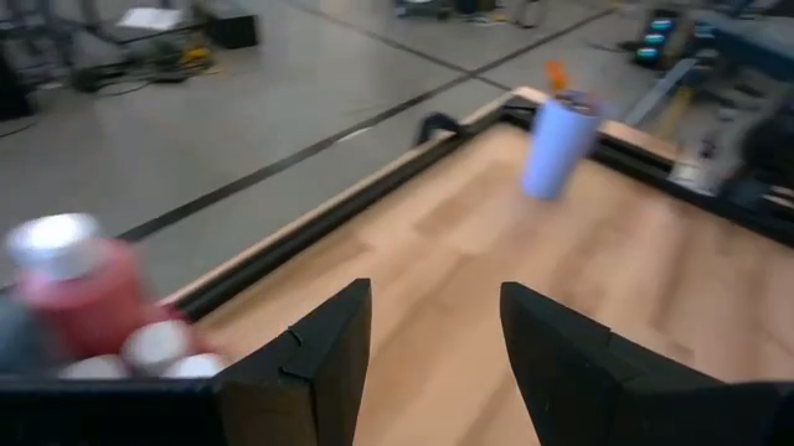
How long does the pink paint bottle measure from end to end?
A) 15.4 cm B) 7.5 cm
Answer: B
